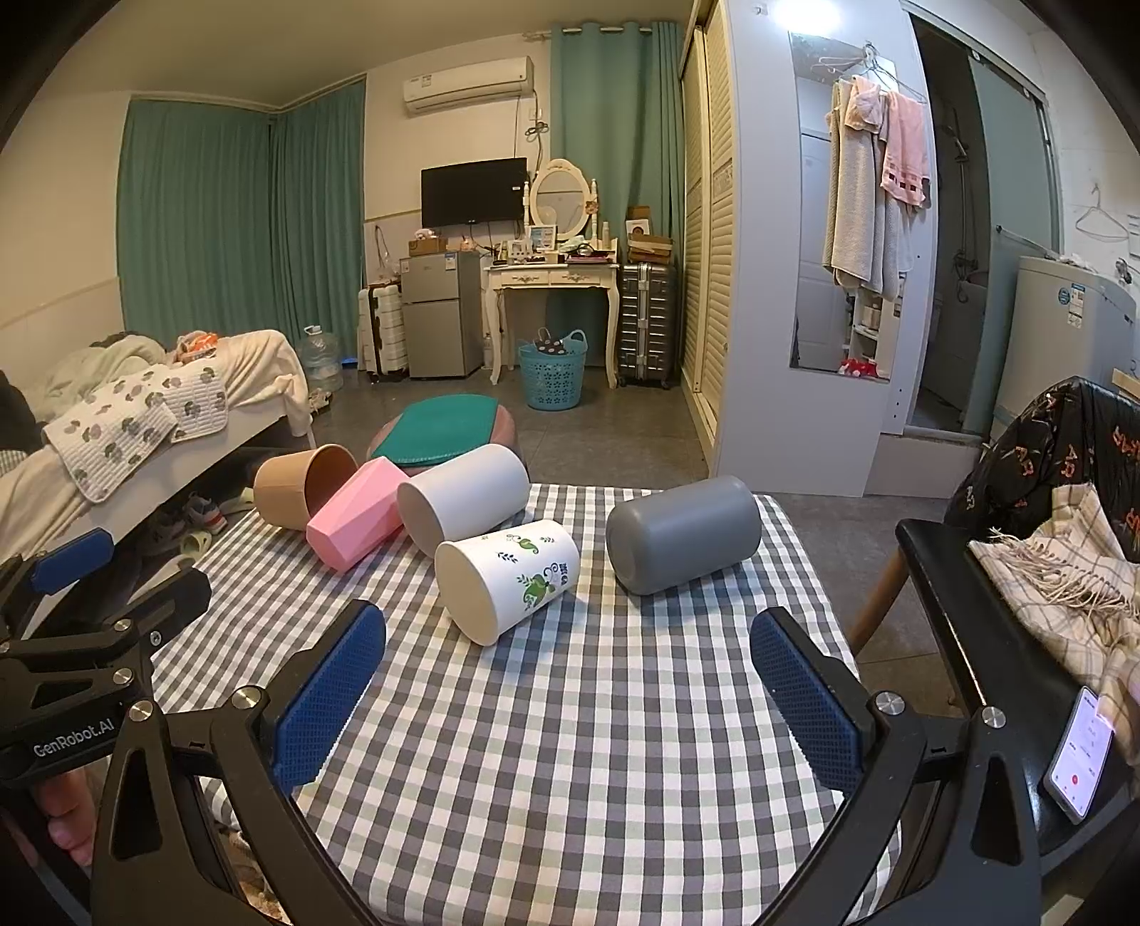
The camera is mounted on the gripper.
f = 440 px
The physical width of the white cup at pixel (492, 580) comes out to 2.3 inches.
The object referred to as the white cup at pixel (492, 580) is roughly 3.8 inches long.
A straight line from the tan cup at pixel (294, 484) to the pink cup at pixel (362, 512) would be 2.9 inches long.
